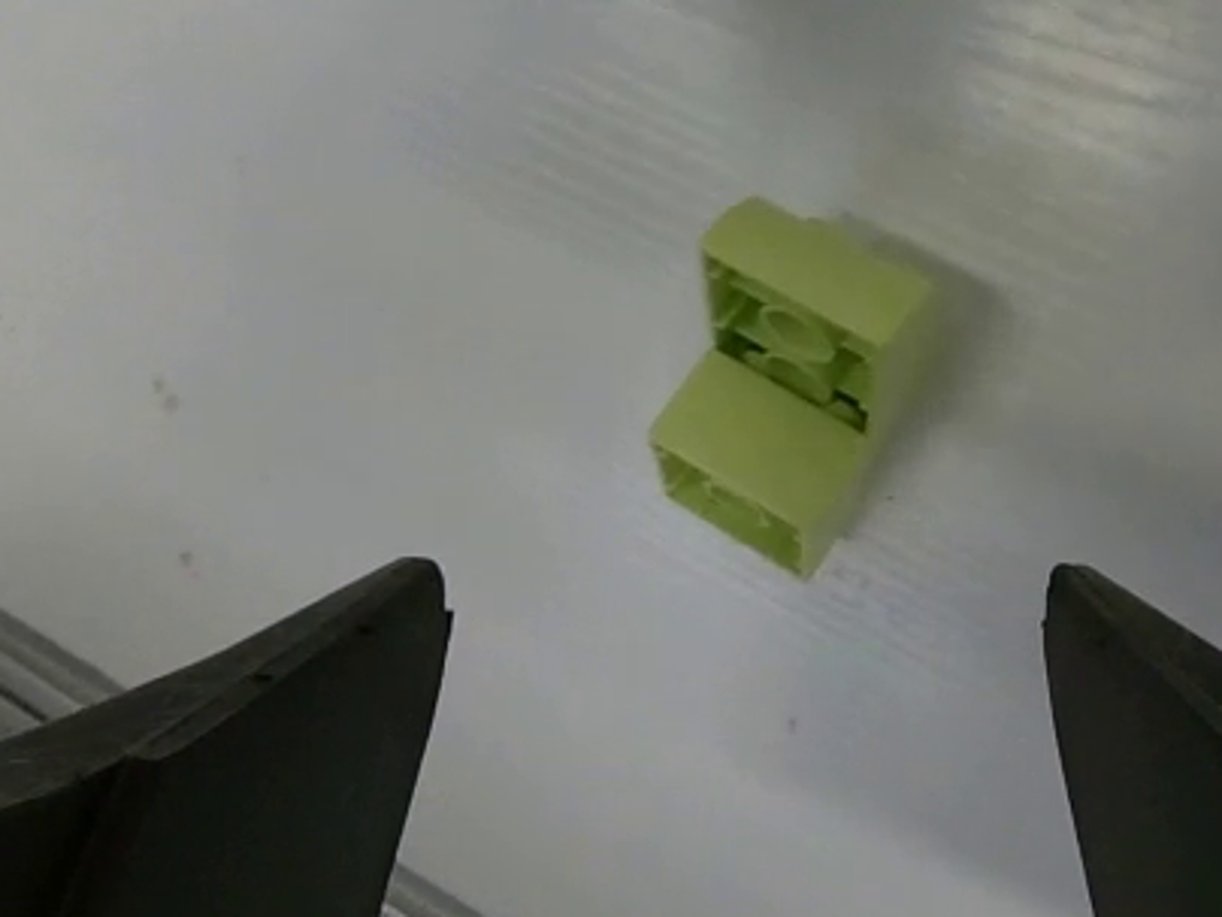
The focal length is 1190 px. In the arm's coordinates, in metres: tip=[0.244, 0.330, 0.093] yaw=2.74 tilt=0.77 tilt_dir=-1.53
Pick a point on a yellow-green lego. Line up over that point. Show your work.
Yellow-green lego: at (781, 416)
Where the gripper would land: (911, 474)
Offset right in the picture ≈ -0.013 m
Offset up in the picture ≈ 0.014 m
Picture right, in the arm's axes = (cos(yaw), sin(yaw)) = (cos(2.74), sin(2.74)) = (-0.920, 0.391)
Picture up, in the arm's axes = (-sin(yaw), cos(yaw)) = (-0.391, -0.920)
Move = offset right × picture right + offset up × picture up = -0.013 × (-0.920, 0.391) + 0.014 × (-0.391, -0.920) = (0.006, -0.018) m
New position = tip + move = (0.244, 0.330) + (0.006, -0.018) = (0.250, 0.312) m
Length of the move = √(0.006² + (-0.018)²) = 0.019 m
Lined up already (within 0.02 m)? 0.019 < 0.02, so yes
